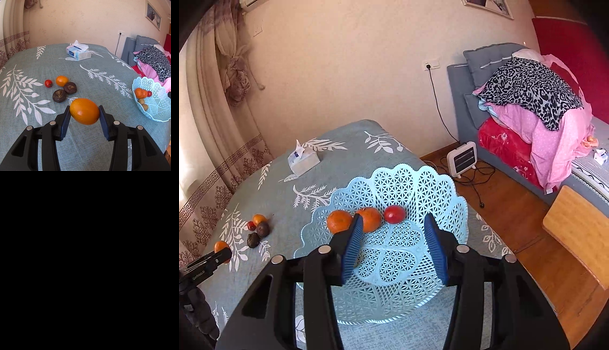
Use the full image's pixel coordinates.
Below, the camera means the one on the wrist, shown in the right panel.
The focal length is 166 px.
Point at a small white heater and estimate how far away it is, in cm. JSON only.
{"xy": [462, 159], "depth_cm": 131.5}
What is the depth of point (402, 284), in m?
0.154
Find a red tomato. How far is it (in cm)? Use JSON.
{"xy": [394, 213], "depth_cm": 22.2}
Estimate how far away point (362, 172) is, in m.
0.378
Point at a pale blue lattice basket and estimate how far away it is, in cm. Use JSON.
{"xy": [402, 250], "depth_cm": 19.1}
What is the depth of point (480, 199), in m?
1.100
